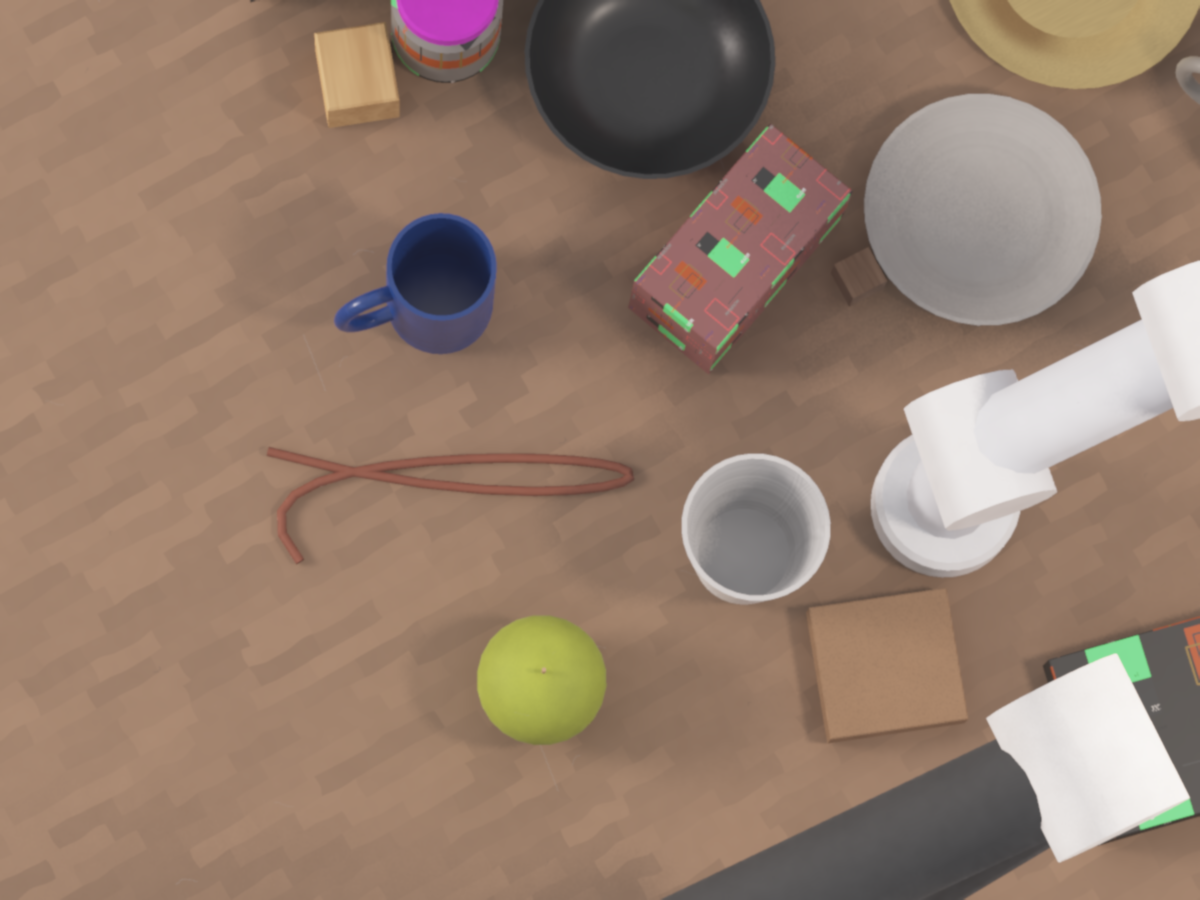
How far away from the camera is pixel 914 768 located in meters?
2.854

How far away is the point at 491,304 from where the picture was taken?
2.849m

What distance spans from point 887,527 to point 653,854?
0.247 metres

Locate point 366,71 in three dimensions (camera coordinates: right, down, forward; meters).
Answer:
(-0.145, -0.235, 2.875)

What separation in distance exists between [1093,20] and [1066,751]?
88.3 centimetres

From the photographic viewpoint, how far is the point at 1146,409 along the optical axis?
101.82 inches

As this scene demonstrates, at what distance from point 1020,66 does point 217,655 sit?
62.8cm

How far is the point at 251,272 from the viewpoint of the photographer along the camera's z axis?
2.893 metres

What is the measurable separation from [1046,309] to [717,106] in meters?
0.244

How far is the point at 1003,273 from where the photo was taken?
2910 millimetres

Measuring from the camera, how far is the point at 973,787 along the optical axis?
2198mm

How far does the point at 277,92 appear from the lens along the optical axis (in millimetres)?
2915

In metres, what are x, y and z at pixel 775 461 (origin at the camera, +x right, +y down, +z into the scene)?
(0.106, 0.007, 2.781)

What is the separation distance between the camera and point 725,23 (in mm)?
2922
